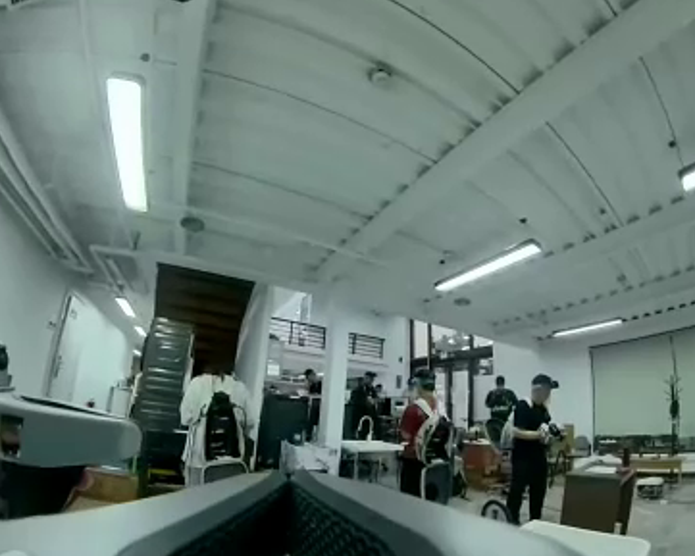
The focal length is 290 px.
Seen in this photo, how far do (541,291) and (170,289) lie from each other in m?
5.01

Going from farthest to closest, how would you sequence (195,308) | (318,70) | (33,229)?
(195,308) > (33,229) > (318,70)

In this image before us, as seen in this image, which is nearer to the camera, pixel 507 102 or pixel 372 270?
pixel 507 102

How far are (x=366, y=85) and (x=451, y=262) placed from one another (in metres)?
2.29

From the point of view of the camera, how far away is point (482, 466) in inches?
151.93

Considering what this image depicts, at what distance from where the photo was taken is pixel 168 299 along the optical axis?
3272 mm

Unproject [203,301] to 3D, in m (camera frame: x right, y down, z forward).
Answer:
(-1.872, 0.262, 3.466)

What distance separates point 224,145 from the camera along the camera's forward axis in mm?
1879

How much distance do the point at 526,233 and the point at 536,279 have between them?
3.839 ft

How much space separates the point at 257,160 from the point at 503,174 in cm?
180.9

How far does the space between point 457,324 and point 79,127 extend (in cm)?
524.2

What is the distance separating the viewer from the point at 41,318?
2306 millimetres

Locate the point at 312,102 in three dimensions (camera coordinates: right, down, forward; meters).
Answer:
(-0.174, -1.054, 1.648)

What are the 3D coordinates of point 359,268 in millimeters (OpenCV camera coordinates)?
(143, -120, 3585)

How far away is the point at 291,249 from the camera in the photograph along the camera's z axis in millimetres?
3186

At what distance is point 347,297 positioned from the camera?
3.81m

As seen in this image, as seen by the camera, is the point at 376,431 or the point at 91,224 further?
the point at 376,431

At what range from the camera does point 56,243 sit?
233.5 cm

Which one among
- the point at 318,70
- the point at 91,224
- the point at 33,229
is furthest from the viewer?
the point at 91,224

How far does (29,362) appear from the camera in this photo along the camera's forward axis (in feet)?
6.71

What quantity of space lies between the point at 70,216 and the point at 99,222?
0.35 m

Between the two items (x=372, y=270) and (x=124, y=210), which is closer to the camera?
(x=124, y=210)

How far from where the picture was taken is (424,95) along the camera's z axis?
1.60 meters
